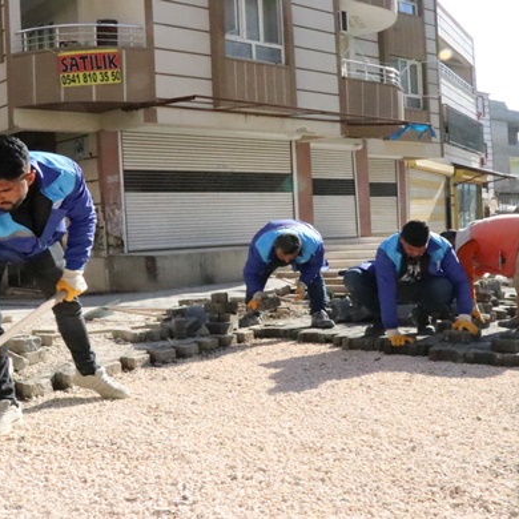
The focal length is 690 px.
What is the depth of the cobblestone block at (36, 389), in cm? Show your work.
Edge pixels: (16, 391), (52, 387)
True size: about 23.2 cm
Size in pixels = sqrt((52 - 16)^2 + (391 - 387)^2) = 36 px
Depth = focal length * true size / size in pixels = 690 * 23.2 / 36 = 444.7 cm
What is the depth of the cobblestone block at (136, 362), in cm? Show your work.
Edge pixels: (120, 364), (149, 355)
True size: about 23.3 cm
Size in pixels = sqrt((149 - 120)^2 + (364 - 355)^2) = 30 px
Depth = focal length * true size / size in pixels = 690 * 23.3 / 30 = 535.9 cm
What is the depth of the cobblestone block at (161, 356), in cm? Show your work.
Edge pixels: (149, 357), (176, 353)
True size: about 21.8 cm
Size in pixels = sqrt((176 - 149)^2 + (357 - 353)^2) = 27 px
Depth = focal length * true size / size in pixels = 690 * 21.8 / 27 = 557.1 cm
